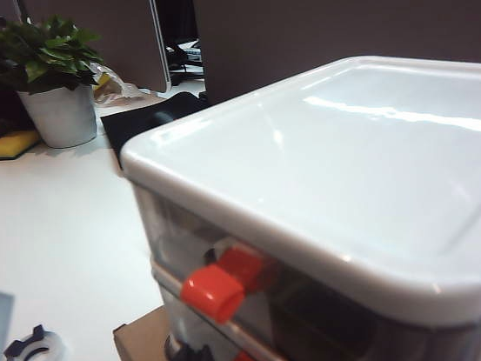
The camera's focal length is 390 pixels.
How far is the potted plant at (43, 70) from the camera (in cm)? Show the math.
Actual size ≈ 18.6 cm
Endpoints: (20, 97), (79, 29)
Size in pixels = √((79 − 20)² + (97 − 29)²) = 90 px
Distance = focal length × actual size ÷ size in pixels = 390 × 18.6 ÷ 90 = 80.6 cm
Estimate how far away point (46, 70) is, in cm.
74.1
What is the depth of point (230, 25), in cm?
80.5
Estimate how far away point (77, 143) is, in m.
0.896
